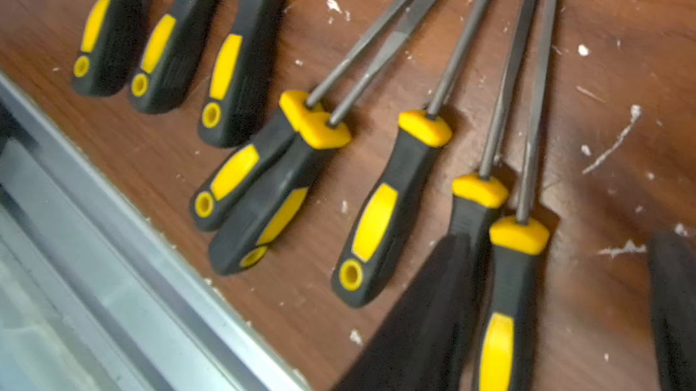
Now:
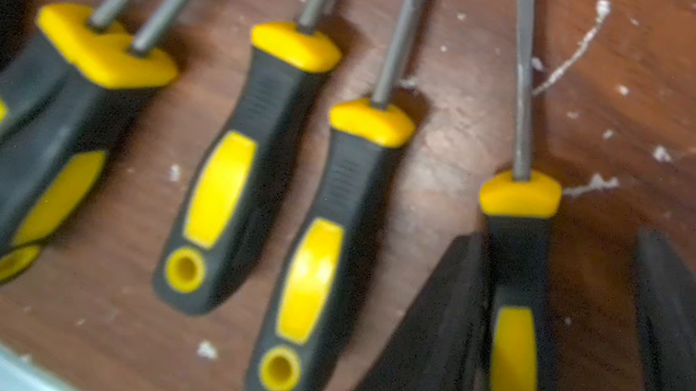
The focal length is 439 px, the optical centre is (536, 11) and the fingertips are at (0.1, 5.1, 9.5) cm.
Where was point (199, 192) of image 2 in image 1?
[362, 222]
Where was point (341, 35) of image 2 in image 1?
[453, 119]
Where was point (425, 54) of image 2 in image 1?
[510, 138]
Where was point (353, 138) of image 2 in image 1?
[468, 201]
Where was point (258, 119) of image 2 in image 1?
[399, 176]
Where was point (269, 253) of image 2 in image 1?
[399, 272]
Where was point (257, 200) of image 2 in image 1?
[395, 232]
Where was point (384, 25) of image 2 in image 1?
[482, 114]
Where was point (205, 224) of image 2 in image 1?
[364, 245]
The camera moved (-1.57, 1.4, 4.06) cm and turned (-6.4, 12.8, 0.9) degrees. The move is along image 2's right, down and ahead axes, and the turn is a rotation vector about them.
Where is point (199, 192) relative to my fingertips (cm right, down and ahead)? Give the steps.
In image 1: (362, 222)
Lens distortion: small
Corrected for the turn = (362, 222) rotated by (6.4, -12.8, -0.9) degrees = (251, 189)
Disparity in x = 251 - 199 = 52 px
Pixels from centre = 251 - 536 = -285 px
Depth = (focal length * move right - pixels from centre * move ahead) / disparity = (439 * (-1.57) - (-285) * 4.06) / 52 = (-689.23 - (-1157.1)) / 52 = 467.87 / 52 = 9.0 cm
Right of the camera ~ -7.0 cm
Down from the camera ~ 3.5 cm
From the fingertips = (right, down, depth) - fingertips = (-7.0, 3.5, 9.0) - (0.1, 5.1, 9.5) = (-7.1, -1.6, -0.5) cm
Would closing now pinch that exact spot? no
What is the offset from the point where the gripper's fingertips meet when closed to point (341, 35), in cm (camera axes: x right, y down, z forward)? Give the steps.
In image 1: (453, 119)
Lens distortion: small, but non-square pixels can throw off triangulation
Depth by eye ~ 10.7 cm
Right of the camera = (x - centre x) * depth / focal length = (341 - 536) * 10.7 / 439 = -4.8 cm
Down from the camera = (y - centre y) * depth / focal length = (35 - 11) * 10.7 / 439 = 0.6 cm
From the fingertips = (right, down, depth) - fingertips = (-4.8, 0.6, 10.7) - (0.1, 5.1, 9.5) = (-4.9, -4.5, 1.2) cm
Would closing now pinch that exact spot? no
